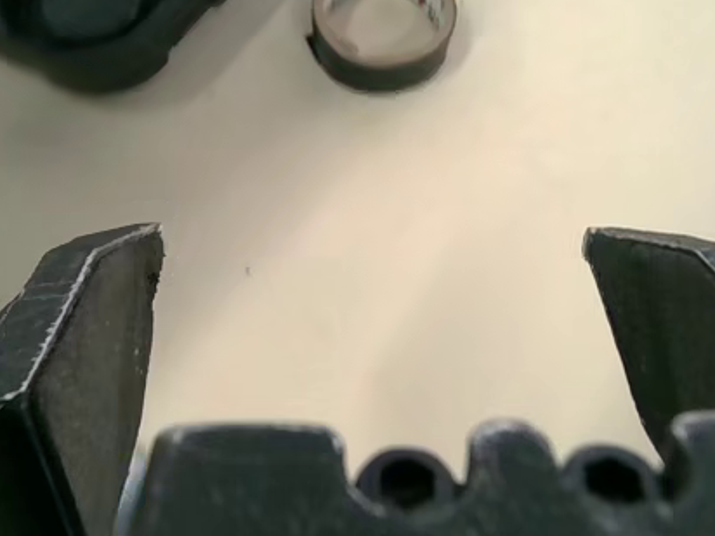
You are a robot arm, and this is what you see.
1. Depth of pixel (380, 389) from the viewer? A rough figure will do. Write numbers in words.
twenty-one centimetres
2. So how far away from us is the tape roll at (382, 18) in this picture? A rough figure will do. Write numbers in words.
twenty-four centimetres
3. Please report the distance between the lens and pixel (394, 35). A rough figure will do. Write numbers in words.
twenty-four centimetres
4. How far is pixel (32, 87) from where the picture was taken? A rough figure will do. Write numbers in words.
twenty-three centimetres
5. What distance separates pixel (658, 439) from the camera? A rough figure will do. Write numbers in words.
nine centimetres
6. Tell me how far into the scene pixel (101, 519) sits, measured from the camera. A rough figure will do. Write numbers in words.
seven centimetres
7. If I'm looking through this camera, how far away is pixel (705, 222)? A rough figure will do. Write numbers in words.
twenty-three centimetres
8. Pixel (705, 222) and the tape roll at (382, 18): distance? A rough figure will do. Write numbers in words.
thirteen centimetres
